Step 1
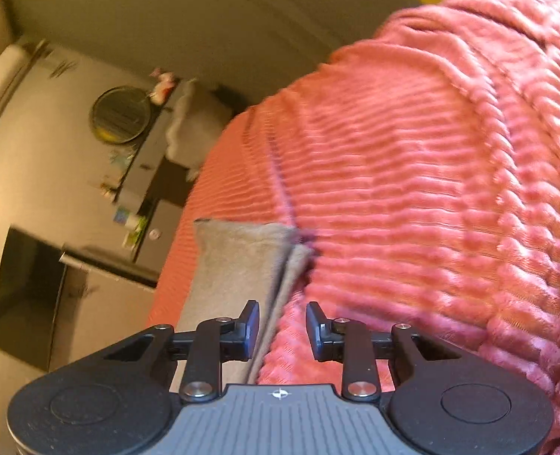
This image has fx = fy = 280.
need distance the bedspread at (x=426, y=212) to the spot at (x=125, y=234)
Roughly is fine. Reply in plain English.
It comes to 2.0 meters.

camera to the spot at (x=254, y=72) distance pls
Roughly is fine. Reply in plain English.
Somewhere near 1.3 meters.

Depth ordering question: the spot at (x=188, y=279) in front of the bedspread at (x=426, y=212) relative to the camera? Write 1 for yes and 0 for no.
0

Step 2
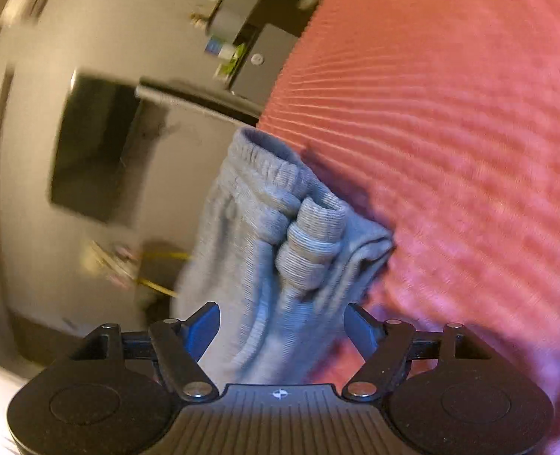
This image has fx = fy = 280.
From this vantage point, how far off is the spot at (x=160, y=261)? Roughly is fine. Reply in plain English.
I'd say 2.2 meters.

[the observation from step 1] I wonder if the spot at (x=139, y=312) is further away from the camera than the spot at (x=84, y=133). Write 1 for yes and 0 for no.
1

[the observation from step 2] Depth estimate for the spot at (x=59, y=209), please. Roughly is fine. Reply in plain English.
Around 1.7 meters.

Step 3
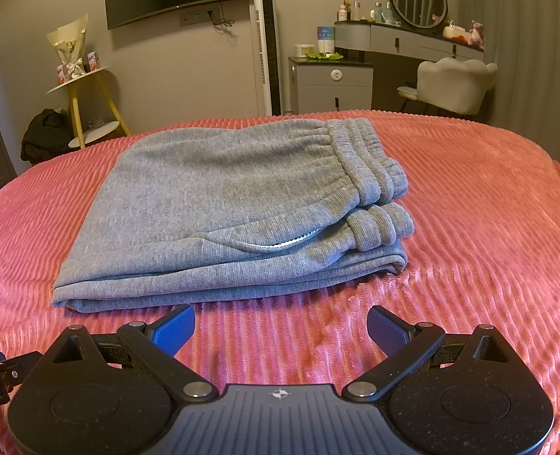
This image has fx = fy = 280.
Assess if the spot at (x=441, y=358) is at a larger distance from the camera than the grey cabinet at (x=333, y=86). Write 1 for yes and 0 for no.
0

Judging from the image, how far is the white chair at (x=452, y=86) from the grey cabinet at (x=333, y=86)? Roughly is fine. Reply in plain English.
approx 0.6 meters

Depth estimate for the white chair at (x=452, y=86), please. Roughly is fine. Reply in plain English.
About 1.1 meters.

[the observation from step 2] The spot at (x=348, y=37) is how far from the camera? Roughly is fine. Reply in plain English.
0.3 meters.

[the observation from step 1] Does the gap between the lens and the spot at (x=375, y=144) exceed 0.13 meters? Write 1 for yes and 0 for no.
1

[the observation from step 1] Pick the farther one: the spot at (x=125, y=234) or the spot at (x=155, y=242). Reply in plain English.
It's the spot at (x=125, y=234).

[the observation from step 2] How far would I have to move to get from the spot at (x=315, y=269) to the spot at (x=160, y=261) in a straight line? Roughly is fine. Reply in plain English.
Looks like 2.3 meters.

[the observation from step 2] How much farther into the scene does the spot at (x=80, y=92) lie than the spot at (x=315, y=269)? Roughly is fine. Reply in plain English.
1.2 meters behind.

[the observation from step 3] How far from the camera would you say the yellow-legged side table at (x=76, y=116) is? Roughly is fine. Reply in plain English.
About 1.4 meters from the camera.

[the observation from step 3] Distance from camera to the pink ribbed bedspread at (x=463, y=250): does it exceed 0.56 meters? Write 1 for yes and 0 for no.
0

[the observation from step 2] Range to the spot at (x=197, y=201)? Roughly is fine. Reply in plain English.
2.1 meters.

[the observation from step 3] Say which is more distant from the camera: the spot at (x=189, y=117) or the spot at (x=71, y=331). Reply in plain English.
The spot at (x=189, y=117) is the farther one.

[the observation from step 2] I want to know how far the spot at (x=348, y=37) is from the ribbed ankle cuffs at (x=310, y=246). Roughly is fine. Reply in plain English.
approx 0.3 meters

